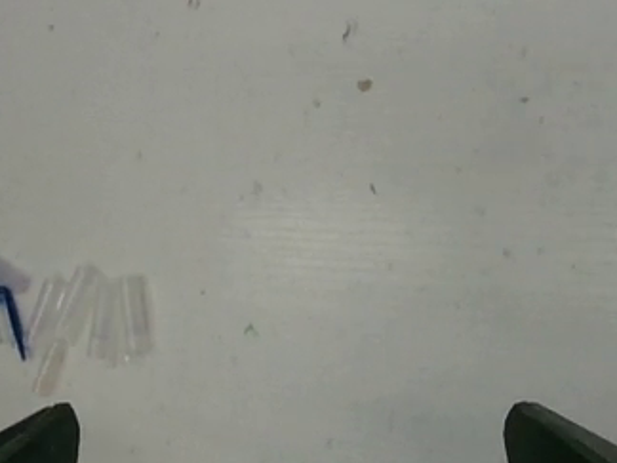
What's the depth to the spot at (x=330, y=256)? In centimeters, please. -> 34.3 centimeters or so.
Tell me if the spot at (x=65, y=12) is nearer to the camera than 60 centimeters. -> Yes.
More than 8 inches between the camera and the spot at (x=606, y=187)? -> Yes.
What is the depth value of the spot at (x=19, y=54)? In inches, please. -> I'd estimate 17.4 inches.
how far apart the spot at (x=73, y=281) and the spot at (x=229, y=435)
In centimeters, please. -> Around 12.7 centimeters.
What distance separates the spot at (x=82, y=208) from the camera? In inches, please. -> It's roughly 16.2 inches from the lens.
